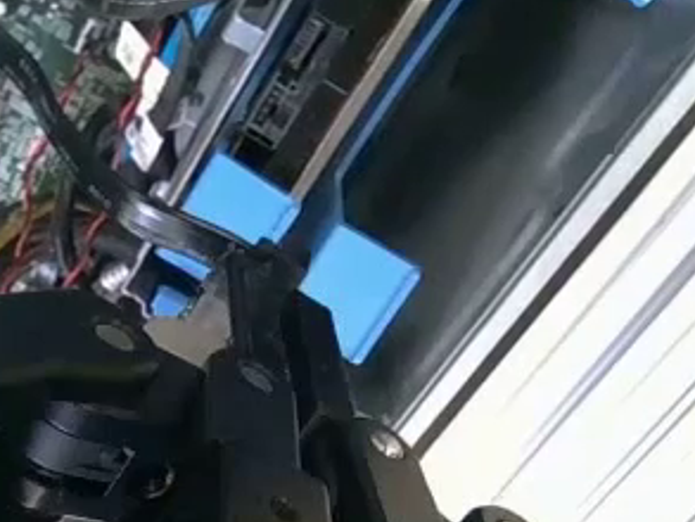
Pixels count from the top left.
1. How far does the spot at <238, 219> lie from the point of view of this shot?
approx. 199 millimeters
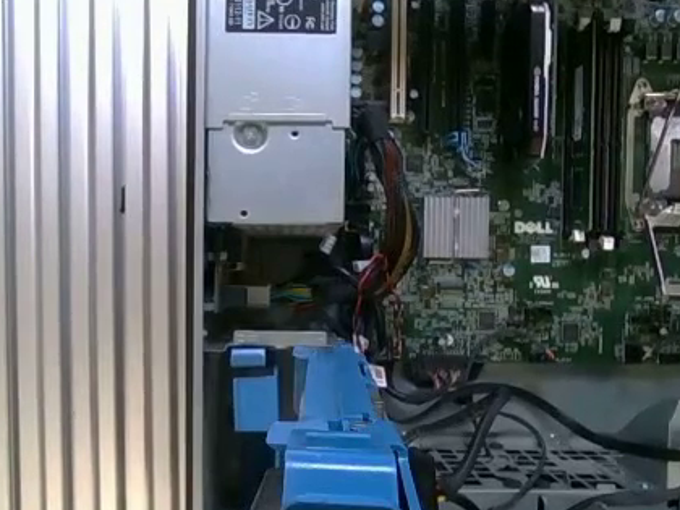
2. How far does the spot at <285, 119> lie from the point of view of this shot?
approx. 291 millimeters
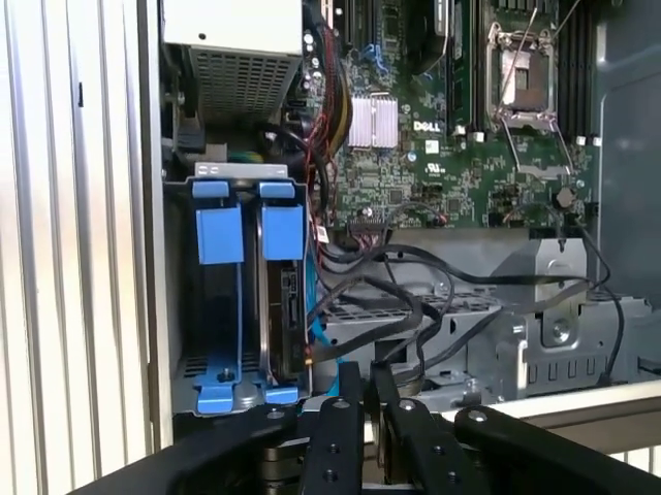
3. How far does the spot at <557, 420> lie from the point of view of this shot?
approx. 239 millimeters
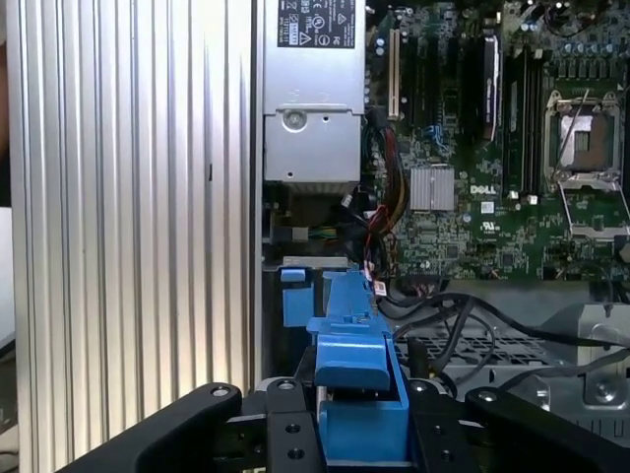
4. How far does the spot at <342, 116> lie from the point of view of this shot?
approx. 253 millimeters
